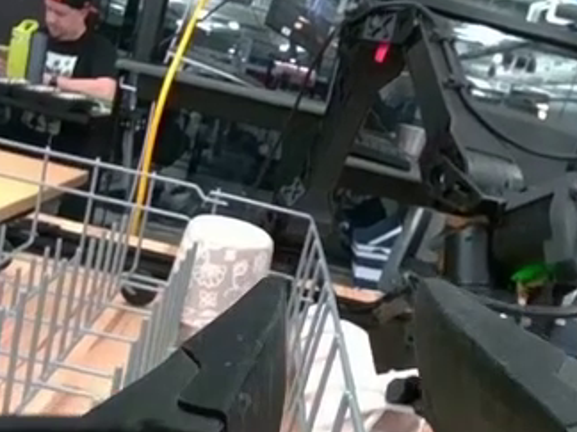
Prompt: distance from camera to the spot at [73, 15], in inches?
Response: 80.6 inches.

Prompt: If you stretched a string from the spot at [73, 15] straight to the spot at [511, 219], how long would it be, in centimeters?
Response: 201.8 centimeters.

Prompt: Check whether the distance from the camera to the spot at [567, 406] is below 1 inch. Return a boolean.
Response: False

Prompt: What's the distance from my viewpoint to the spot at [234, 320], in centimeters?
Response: 8.4 centimeters.

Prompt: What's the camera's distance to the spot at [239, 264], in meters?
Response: 0.557 meters.

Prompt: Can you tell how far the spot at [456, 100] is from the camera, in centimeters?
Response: 50.8 centimeters.

